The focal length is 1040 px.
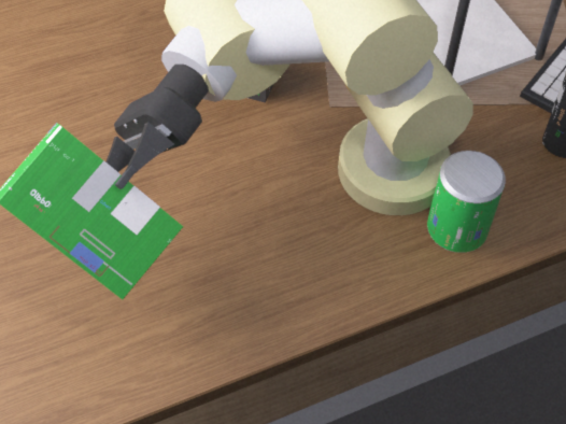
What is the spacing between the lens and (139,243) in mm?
1043

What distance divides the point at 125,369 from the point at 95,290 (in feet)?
0.356

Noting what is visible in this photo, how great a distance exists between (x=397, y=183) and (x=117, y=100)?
1.272 ft

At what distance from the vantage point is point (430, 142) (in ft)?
3.849

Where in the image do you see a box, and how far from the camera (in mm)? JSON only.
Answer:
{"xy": [87, 211], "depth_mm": 1024}

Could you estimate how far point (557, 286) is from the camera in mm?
2204

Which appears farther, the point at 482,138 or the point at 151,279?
the point at 482,138

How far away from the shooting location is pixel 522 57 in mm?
1411

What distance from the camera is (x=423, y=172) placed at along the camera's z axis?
1259mm

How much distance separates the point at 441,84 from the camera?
1123 mm

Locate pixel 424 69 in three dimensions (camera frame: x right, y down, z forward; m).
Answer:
(0.152, -0.153, 1.104)

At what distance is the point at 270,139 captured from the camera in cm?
132.7

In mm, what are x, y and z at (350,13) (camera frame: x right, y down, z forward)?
(64, -190, 986)

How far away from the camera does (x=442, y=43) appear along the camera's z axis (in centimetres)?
142.2

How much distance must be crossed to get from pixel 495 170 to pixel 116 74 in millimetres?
528

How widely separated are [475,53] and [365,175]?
0.288 m
